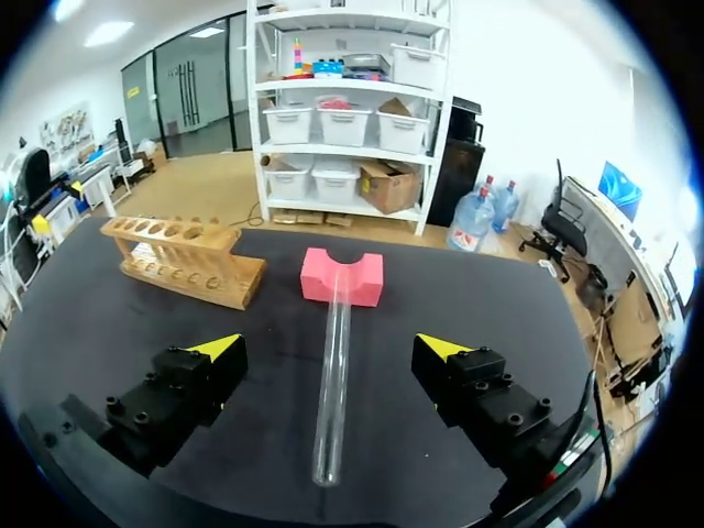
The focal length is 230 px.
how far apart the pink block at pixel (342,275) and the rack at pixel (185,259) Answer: 19.7 cm
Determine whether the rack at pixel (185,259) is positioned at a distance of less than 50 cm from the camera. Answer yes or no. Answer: yes
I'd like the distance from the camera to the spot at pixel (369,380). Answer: 18.2 cm
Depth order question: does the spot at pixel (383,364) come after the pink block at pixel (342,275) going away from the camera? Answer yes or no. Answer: no
